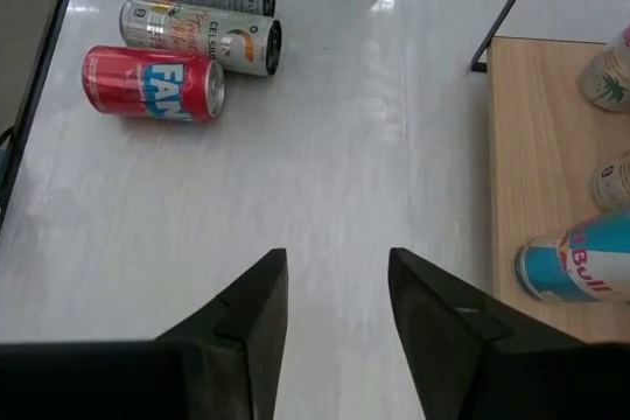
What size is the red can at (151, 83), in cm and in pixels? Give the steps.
Physical size ≈ 12.6 cm
Edges: (82, 77), (223, 90)
Apparent size = √((223 - 82)² + (90 - 77)²) = 142 px
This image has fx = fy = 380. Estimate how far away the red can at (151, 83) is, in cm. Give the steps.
Distance from the camera = focal length · physical size / apparent size = 380 · 12.6 / 142 = 33.7 cm
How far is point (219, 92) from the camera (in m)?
0.380
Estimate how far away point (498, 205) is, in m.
0.314
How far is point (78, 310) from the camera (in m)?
0.359
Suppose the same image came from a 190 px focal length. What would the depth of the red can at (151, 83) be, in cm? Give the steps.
Distance from the camera = focal length · physical size / apparent size = 190 · 12.6 / 142 = 16.9 cm
